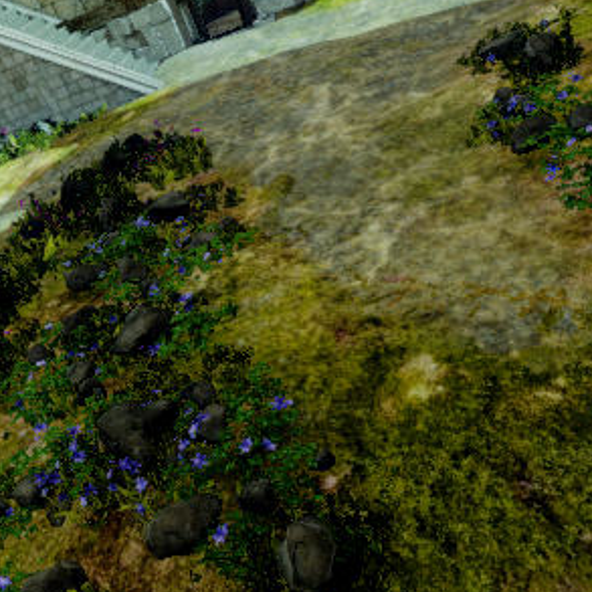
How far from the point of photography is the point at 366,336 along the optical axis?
5.36 m

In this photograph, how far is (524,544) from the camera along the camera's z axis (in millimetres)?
3567

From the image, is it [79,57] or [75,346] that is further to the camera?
[79,57]

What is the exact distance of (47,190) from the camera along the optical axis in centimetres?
1173

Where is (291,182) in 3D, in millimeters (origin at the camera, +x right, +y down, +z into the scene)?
(-78, -1442, 8272)

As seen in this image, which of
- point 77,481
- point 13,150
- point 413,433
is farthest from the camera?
point 13,150

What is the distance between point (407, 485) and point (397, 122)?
5.79 m

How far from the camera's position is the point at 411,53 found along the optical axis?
11.1 meters

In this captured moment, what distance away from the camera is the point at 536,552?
351cm

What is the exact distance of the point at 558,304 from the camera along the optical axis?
4.96 metres

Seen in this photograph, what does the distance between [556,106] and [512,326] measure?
3461 millimetres

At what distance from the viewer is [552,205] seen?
19.7 feet

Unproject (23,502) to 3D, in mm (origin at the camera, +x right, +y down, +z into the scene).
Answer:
(-2161, 1627, 4925)

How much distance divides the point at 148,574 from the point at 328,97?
8.26 m

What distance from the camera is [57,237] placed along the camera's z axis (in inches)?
350

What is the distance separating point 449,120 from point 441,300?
358cm

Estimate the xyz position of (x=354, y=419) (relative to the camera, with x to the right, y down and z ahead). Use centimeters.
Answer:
(40, 88, 467)

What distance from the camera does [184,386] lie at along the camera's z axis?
560 centimetres

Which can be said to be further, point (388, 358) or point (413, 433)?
point (388, 358)

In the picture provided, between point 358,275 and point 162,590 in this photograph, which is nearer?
point 162,590

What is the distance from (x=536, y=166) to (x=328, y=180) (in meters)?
2.39

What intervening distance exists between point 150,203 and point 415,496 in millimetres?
6390

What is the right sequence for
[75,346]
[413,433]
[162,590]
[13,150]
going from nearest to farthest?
[162,590] < [413,433] < [75,346] < [13,150]
